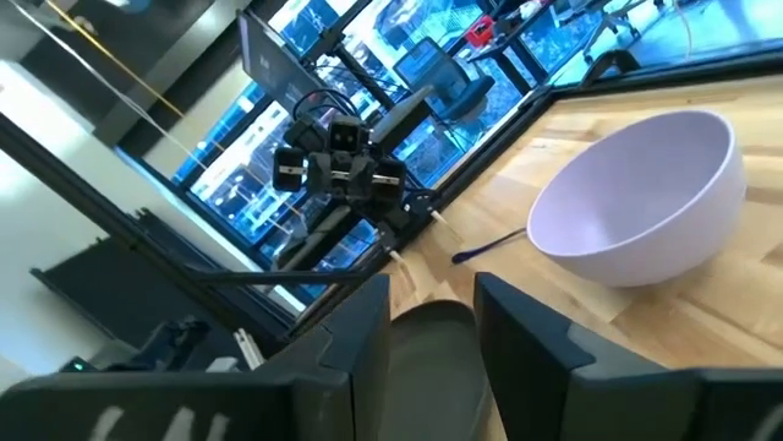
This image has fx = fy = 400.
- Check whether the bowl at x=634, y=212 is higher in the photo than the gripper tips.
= yes
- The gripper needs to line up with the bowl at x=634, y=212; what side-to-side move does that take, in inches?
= right 8
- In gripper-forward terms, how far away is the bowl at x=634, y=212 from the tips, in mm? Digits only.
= 232
